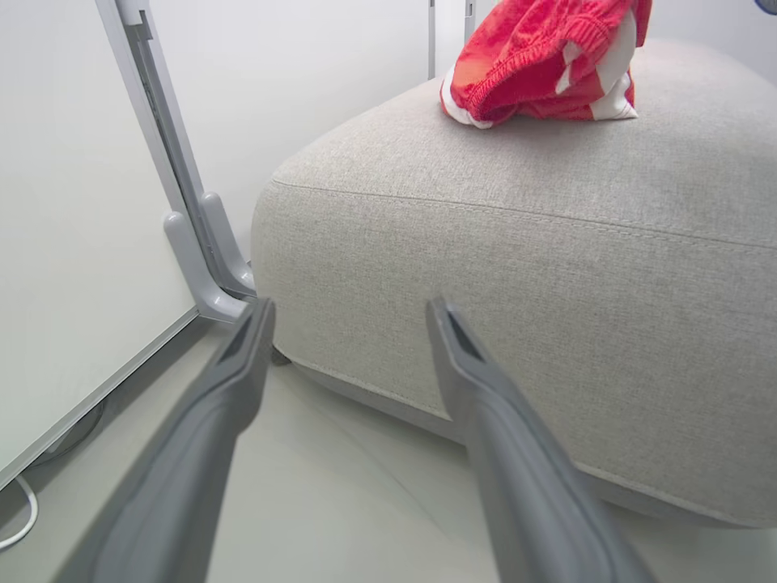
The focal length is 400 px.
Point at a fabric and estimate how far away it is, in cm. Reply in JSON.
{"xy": [543, 61], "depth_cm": 27.7}
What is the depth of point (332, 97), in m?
0.94
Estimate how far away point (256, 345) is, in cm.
8.8
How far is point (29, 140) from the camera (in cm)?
41.8
